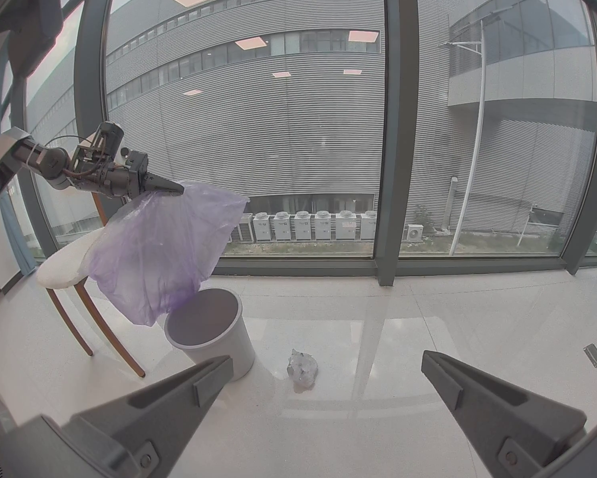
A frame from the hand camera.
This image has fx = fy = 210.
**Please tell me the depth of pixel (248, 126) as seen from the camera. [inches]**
32.3 in

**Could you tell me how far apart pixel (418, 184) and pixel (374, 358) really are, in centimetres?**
73.4 cm

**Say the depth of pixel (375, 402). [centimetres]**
44.5 cm

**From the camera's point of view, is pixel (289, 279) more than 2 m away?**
No

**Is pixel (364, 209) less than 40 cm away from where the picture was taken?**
No

